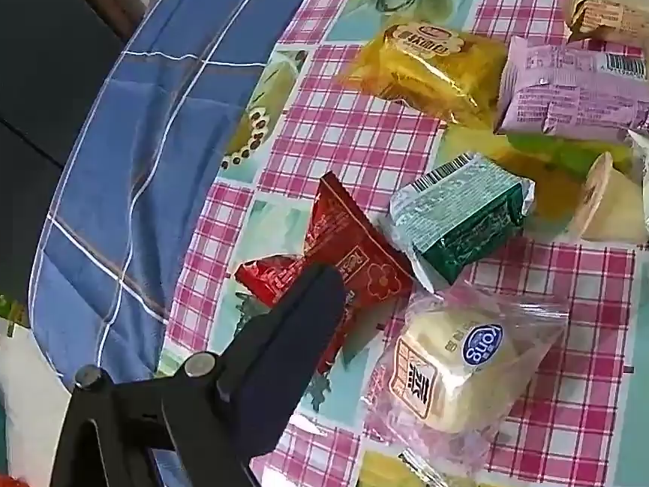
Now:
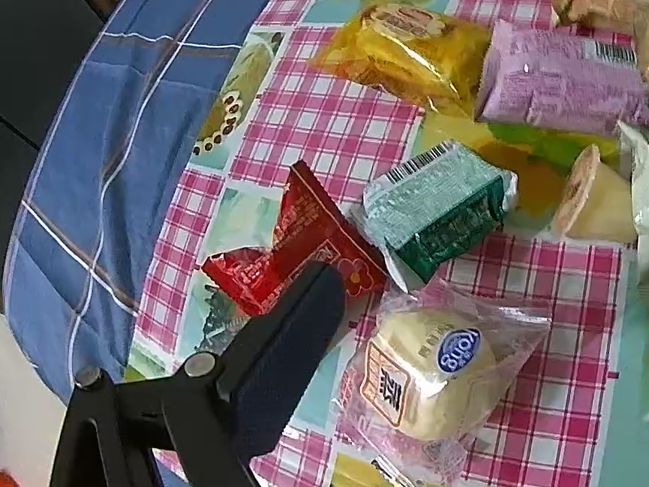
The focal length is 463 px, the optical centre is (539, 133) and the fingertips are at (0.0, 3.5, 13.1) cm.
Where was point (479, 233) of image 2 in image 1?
[501, 237]
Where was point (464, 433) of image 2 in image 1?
[487, 426]
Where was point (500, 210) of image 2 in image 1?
[520, 215]
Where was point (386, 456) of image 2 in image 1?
[413, 449]
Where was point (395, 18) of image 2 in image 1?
[415, 36]
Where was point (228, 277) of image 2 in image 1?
[261, 283]
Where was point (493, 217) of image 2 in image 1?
[513, 221]
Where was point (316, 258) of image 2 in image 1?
[346, 263]
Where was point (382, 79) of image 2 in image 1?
[404, 94]
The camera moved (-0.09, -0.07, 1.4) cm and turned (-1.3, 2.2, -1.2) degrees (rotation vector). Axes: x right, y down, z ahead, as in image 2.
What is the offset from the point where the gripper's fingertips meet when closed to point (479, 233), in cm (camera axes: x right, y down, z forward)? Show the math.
In image 1: (501, 237)
Lens distortion: small
Corrected for the turn = (501, 237) rotated by (1.3, -2.2, 1.2) degrees = (481, 225)
Disparity in y = 225 − 233 = -8 px, too small to triangulate
Estimated depth ≈ 19.4 cm
Right of the camera = (x − centre x) × depth / focal length = (479 − 539) × 19.4 / 463 = -2.5 cm
Down from the camera = (y − centre y) × depth / focal length = (233 − 133) × 19.4 / 463 = 4.2 cm
Offset = (right, down, depth) − fingertips = (-2.5, 4.2, 19.4) − (0.0, 3.5, 13.1) = (-2.5, 0.7, 6.3) cm
Between the fingers? no
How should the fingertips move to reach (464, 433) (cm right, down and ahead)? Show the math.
In image 1: (487, 426)
Lens distortion: too large to triangulate
Estimated depth ≈ 15.2 cm
Right of the camera ≈ -2.9 cm
Down from the camera ≈ 11.7 cm
Offset = (right, down, depth) − fingertips = (-2.9, 11.7, 15.2) − (0.0, 3.5, 13.1) = (-2.9, 8.2, 2.1) cm
Between the fingers? no
